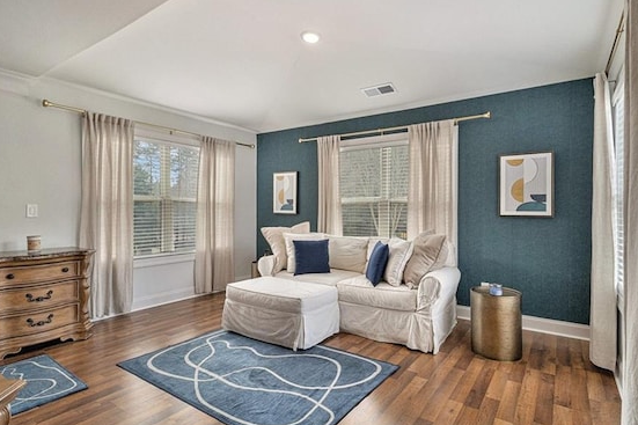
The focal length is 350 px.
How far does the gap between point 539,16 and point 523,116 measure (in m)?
1.20

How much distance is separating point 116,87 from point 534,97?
440 cm

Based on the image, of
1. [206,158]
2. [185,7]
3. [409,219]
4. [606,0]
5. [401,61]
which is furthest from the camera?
[206,158]

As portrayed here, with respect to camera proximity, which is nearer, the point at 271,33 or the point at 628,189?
the point at 628,189

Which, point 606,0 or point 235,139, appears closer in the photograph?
point 606,0

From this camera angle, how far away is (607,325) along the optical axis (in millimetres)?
2552

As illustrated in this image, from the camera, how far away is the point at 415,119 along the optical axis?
13.9ft

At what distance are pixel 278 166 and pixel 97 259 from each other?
2.69 metres

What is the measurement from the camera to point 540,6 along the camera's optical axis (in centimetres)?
239

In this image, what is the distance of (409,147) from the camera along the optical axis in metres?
4.17

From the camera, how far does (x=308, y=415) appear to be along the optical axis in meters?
2.10

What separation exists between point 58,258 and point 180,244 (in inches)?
63.5

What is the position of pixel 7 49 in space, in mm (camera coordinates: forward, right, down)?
(2846, -2413, -1271)

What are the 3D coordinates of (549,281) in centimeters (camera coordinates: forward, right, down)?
(337, 227, 68)

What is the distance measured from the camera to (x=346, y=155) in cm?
481

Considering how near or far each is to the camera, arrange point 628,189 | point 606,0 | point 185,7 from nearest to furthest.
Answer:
1. point 628,189
2. point 606,0
3. point 185,7

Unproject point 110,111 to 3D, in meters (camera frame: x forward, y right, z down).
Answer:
(4.11, -2.36, -1.15)

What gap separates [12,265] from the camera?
3.05 m

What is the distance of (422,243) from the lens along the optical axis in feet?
11.0

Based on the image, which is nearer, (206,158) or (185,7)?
(185,7)

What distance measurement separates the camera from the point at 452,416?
2064 mm

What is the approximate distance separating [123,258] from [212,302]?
118 centimetres

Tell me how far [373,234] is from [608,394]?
2.78m
